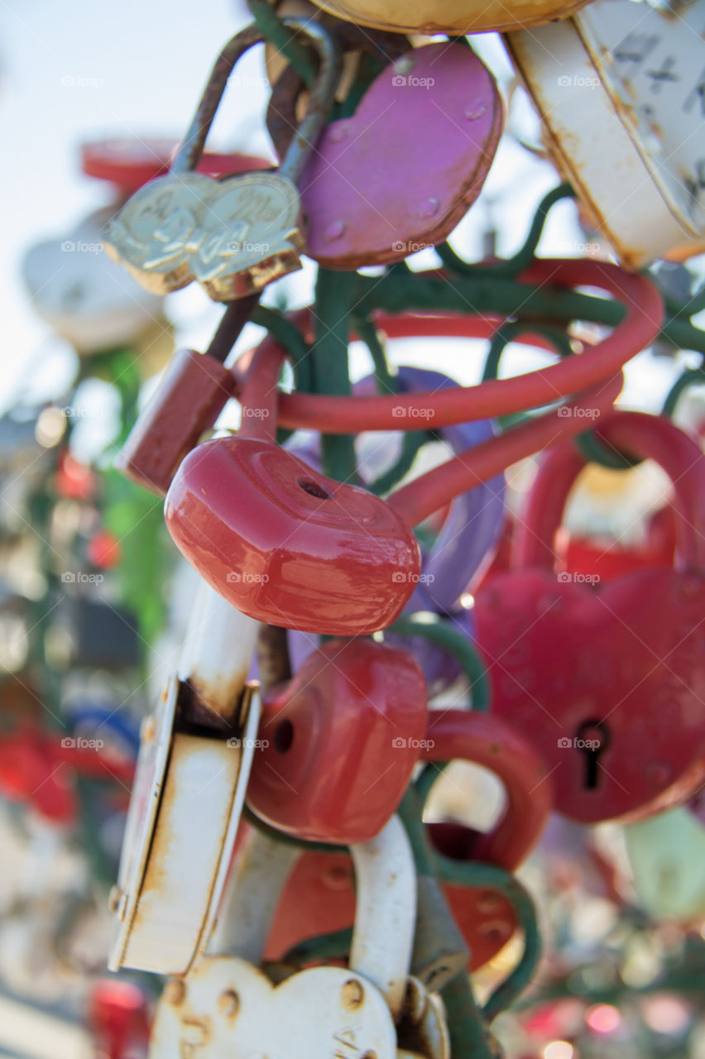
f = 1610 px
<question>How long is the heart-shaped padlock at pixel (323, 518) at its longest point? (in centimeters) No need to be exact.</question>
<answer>approximately 10 centimeters</answer>
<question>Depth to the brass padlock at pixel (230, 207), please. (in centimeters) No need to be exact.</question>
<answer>approximately 41 centimeters</answer>
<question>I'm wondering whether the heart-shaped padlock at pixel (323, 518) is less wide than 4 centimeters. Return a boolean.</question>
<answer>false</answer>
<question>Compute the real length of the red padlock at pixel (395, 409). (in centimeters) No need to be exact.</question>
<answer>approximately 15 centimeters</answer>
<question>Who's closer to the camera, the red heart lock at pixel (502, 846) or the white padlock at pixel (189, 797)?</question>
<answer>the white padlock</answer>
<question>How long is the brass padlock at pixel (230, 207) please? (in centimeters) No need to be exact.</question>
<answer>approximately 8 centimeters</answer>
